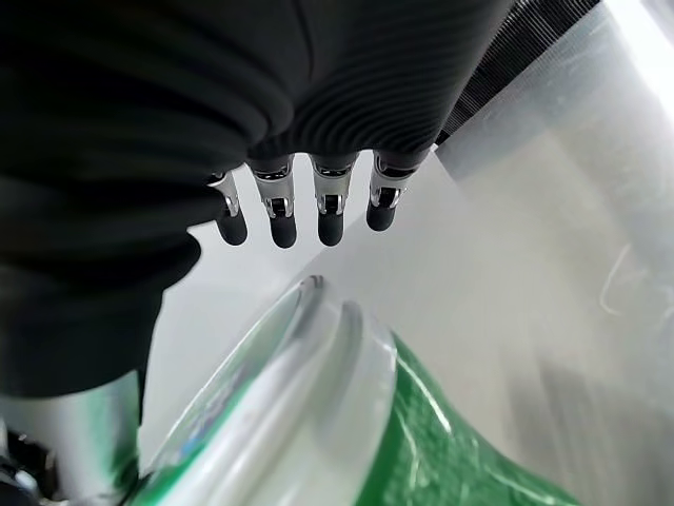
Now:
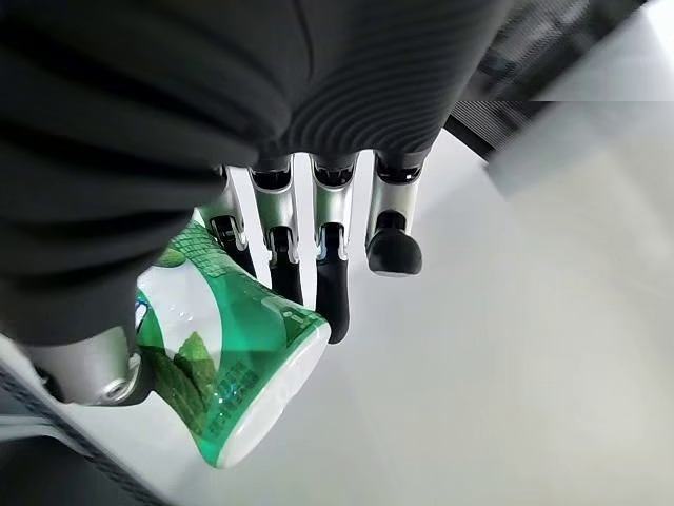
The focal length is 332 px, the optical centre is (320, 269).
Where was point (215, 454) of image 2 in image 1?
moved
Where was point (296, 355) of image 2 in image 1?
moved
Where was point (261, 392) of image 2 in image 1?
moved
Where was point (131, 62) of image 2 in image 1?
on the gripper
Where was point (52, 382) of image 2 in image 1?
on the gripper
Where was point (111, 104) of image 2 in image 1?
on the gripper
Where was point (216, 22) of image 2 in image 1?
on the gripper
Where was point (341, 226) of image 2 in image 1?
moved
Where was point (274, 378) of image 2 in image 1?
moved
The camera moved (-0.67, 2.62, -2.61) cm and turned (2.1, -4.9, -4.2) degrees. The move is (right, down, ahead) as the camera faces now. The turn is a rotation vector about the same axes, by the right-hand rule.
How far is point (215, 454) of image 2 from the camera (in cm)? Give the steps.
Match in image 1: it moved, so can't triangulate
Estimated depth ≈ 8.1 cm
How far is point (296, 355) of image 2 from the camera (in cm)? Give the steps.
Match in image 1: it moved, so can't triangulate
Estimated depth ≈ 8.9 cm
